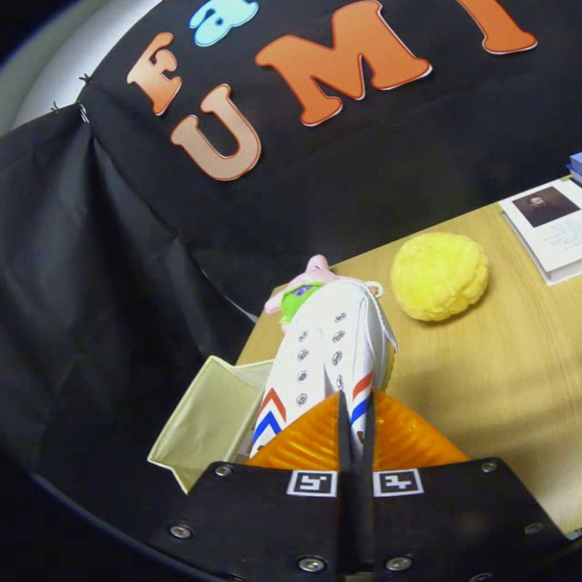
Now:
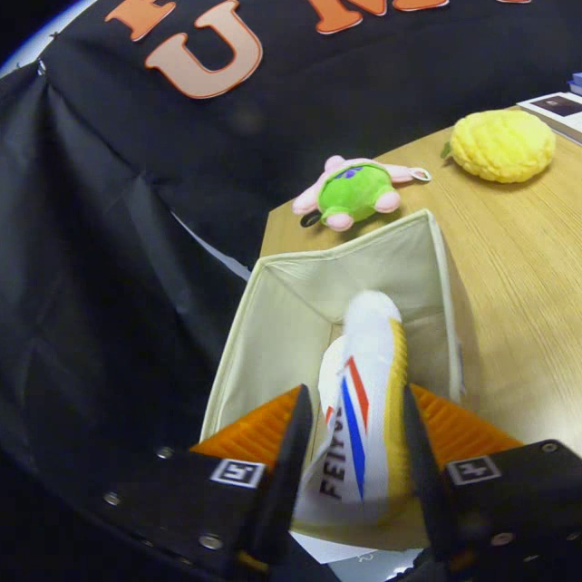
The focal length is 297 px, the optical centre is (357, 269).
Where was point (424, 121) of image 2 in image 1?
[420, 209]
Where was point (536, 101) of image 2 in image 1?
[520, 199]
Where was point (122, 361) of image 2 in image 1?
[142, 379]
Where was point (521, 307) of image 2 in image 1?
hidden
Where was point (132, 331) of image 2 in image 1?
[155, 359]
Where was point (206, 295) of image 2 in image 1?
[223, 339]
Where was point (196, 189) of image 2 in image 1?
[222, 255]
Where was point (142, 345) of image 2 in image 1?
[161, 371]
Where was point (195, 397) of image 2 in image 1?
hidden
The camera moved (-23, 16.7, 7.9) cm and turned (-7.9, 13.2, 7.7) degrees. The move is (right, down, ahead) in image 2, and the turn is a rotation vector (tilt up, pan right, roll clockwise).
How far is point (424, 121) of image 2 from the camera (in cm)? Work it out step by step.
Same point in image 1: (420, 209)
Lens distortion: too large to triangulate
Depth by eye ≈ 67.3 cm
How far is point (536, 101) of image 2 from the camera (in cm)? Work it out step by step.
Same point in image 1: (520, 199)
Lens distortion: too large to triangulate
Depth by eye ≈ 50.6 cm
